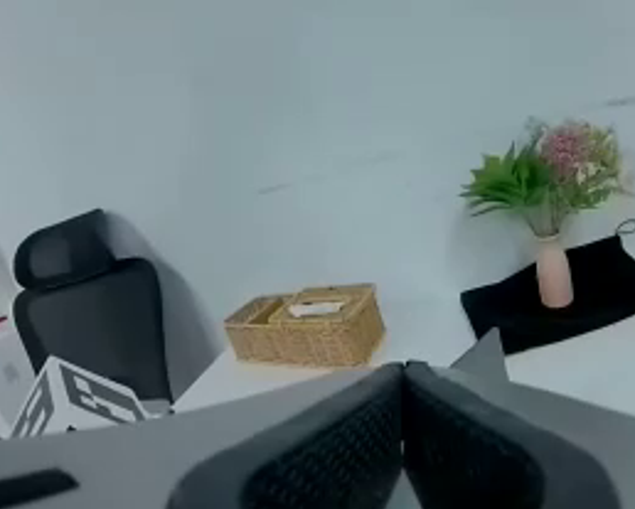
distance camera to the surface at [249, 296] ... 88.2 cm
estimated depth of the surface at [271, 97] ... 70.1 cm
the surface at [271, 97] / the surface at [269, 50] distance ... 9.3 cm
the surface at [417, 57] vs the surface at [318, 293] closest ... The surface at [417, 57]
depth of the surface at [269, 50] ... 66.9 cm
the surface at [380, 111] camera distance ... 63.8 cm
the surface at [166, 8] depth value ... 71.6 cm
